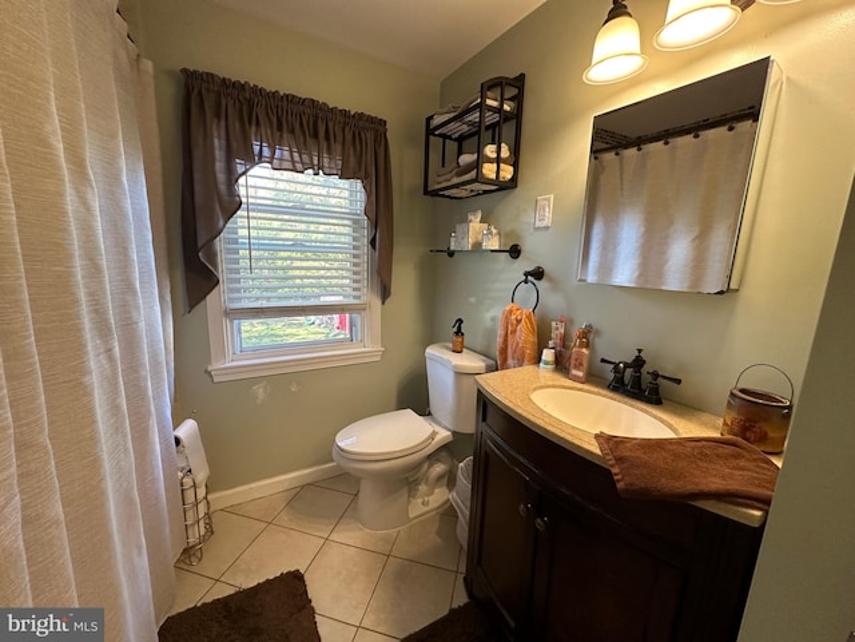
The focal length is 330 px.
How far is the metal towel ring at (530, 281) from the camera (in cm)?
148.8
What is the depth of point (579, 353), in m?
1.225
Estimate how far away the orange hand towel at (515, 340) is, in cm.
147.6
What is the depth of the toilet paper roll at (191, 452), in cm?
145.8
